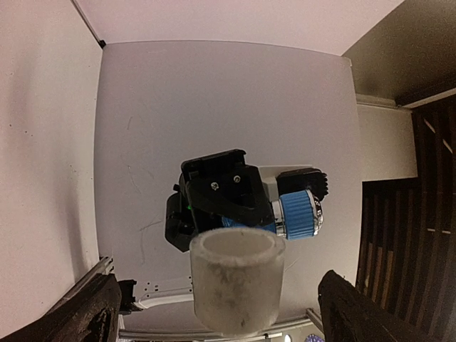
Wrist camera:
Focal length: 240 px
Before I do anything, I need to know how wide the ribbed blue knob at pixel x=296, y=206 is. 2.3 cm
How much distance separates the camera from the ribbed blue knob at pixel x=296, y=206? 17.3 cm
